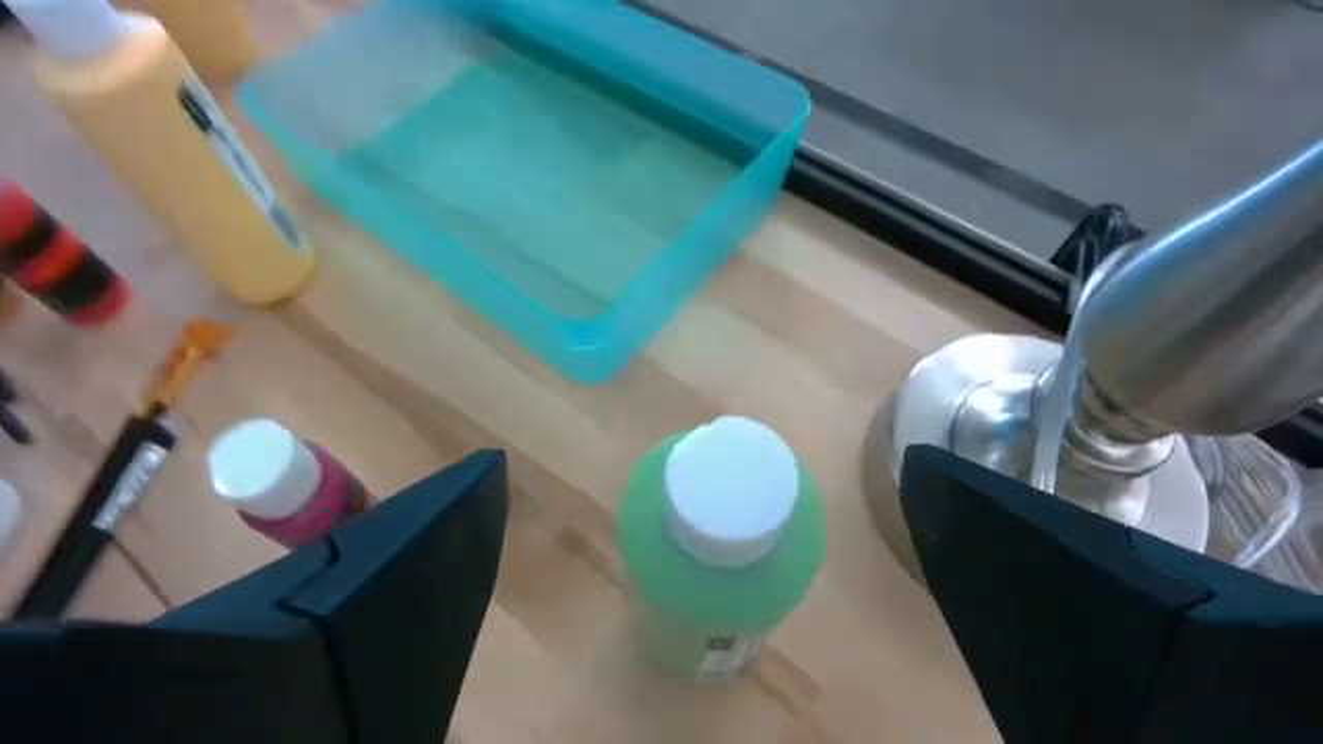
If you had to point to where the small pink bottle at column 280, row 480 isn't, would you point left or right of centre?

right

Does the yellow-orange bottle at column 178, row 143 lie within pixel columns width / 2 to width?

no

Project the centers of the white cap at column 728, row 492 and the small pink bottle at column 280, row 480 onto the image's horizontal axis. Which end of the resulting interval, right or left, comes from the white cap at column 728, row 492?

right

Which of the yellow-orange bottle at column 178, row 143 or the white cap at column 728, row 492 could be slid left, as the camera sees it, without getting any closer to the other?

the yellow-orange bottle

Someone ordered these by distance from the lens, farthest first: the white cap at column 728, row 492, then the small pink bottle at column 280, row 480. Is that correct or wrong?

wrong

